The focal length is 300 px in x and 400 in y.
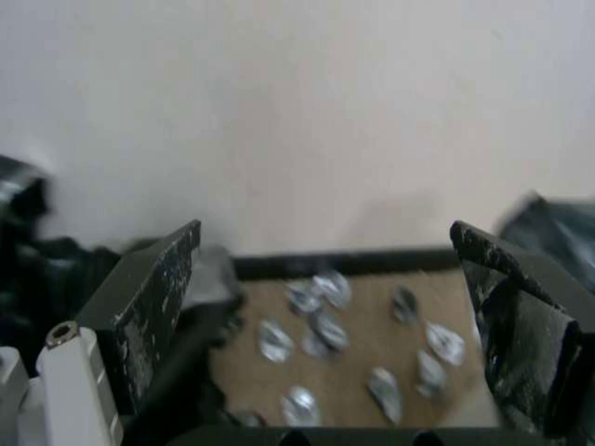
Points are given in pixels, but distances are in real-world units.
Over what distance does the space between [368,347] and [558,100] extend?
38.4 cm

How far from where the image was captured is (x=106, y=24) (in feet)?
0.95

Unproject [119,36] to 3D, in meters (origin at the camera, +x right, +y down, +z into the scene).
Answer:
(-0.179, -0.141, 0.299)

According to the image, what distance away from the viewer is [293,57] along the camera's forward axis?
33.7cm

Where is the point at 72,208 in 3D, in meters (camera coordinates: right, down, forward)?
(-0.321, -0.019, 0.426)

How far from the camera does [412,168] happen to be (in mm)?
466

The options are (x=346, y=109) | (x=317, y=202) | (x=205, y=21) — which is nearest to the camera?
(x=205, y=21)

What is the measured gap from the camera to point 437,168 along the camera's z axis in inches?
18.71

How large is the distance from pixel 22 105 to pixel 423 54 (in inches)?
17.72

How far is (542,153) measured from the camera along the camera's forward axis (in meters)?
0.48

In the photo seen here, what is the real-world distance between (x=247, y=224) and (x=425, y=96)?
0.969ft

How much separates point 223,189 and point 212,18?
0.18 meters

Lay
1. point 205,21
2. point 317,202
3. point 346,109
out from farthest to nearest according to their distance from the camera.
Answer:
point 317,202 > point 346,109 > point 205,21

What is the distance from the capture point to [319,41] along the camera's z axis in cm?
32.9

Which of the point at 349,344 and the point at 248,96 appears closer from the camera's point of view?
the point at 248,96

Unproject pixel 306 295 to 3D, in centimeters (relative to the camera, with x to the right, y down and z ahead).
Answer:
(1.1, 9.2, 53.9)

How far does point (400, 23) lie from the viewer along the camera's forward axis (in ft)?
1.07

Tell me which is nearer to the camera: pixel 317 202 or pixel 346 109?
pixel 346 109

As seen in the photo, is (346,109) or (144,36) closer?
(144,36)

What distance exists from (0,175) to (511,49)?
0.60m

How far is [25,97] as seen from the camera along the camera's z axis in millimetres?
323

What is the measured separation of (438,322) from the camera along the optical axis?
547 mm

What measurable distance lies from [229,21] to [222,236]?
10.69 inches
